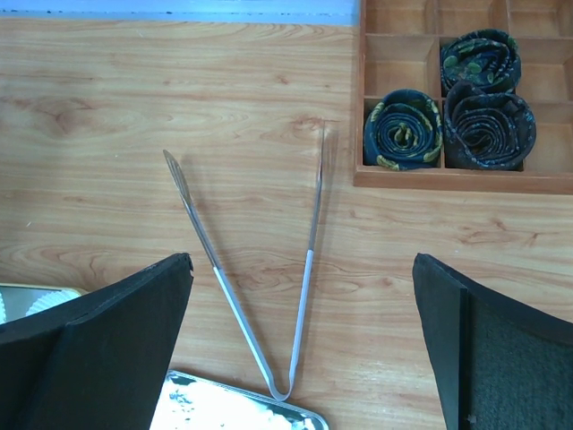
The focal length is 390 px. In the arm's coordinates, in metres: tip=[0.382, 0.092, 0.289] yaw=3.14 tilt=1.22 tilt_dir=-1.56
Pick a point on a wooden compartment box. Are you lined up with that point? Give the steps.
Wooden compartment box: at (513, 182)
Going straight down, the gripper lands at: (321, 319)
Error right in the picture ≈ 0.203 m
Error up in the picture ≈ 0.136 m
Picture right, in the arm's axes = (cos(yaw), sin(yaw)) = (cos(3.14), sin(3.14)) = (-1.000, 0.002)
Picture up, in the arm's axes = (-sin(yaw), cos(yaw)) = (-0.002, -1.000)
Move = error right × picture right + error up × picture up = 0.203 × (-1.000, 0.002) + 0.136 × (-0.002, -1.000) = (-0.203, -0.136) m
Goal = tip + move = (0.382, 0.092) + (-0.203, -0.136) = (0.179, -0.044) m
Length of the move = √((-0.203)² + (-0.136)²) = 0.244 m
Lined up (within 0.02 m)? 0.244 ≥ 0.02, so no
